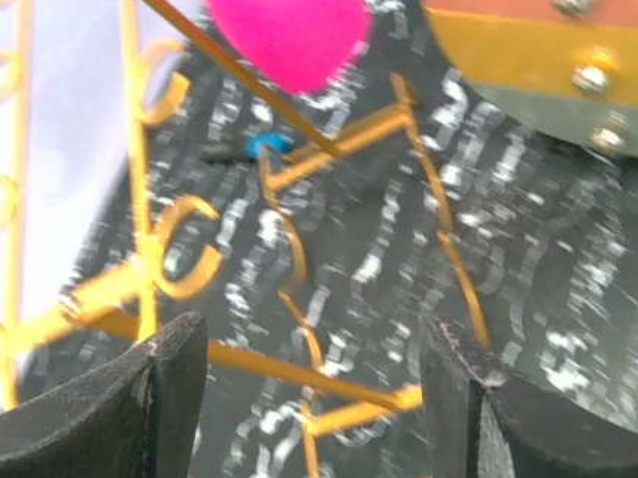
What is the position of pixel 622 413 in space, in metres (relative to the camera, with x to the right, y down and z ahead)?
(0.210, 0.120, 0.434)

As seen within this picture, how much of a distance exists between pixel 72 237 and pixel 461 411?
0.781 meters

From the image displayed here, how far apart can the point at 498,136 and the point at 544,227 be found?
0.319 feet

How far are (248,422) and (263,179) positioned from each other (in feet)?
0.799

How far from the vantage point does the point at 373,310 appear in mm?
561

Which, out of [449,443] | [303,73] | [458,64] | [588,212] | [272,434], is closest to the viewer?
[449,443]

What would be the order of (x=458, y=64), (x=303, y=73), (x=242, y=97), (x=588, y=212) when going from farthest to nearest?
(x=242, y=97)
(x=588, y=212)
(x=458, y=64)
(x=303, y=73)

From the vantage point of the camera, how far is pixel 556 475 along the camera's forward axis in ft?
0.183

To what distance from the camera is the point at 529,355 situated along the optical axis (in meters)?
0.480

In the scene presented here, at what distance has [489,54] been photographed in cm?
42.8

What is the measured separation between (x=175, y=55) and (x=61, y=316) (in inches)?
25.39

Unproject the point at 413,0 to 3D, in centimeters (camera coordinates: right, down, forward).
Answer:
(9.8, -24.4, 66.2)

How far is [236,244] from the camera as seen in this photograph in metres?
0.668

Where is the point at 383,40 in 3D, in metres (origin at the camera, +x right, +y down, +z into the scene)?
(0.067, -0.203, 0.664)

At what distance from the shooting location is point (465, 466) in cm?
9.4

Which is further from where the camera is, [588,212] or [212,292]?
[212,292]

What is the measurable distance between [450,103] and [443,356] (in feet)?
1.684

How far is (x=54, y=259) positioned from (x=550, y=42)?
638mm

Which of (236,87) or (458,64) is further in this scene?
(236,87)

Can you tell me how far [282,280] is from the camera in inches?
24.46

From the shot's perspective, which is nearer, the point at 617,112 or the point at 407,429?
the point at 617,112

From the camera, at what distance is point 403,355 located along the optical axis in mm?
532

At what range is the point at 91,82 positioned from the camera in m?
0.781
